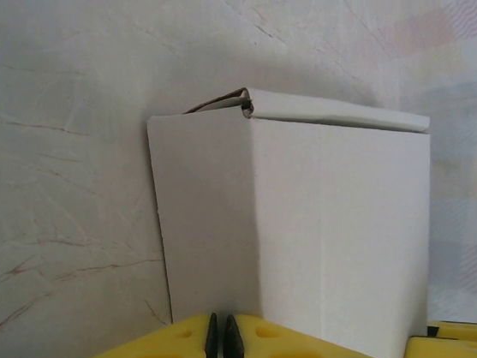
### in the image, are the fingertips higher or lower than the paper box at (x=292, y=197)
lower

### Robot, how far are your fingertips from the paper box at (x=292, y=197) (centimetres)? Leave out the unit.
4.2

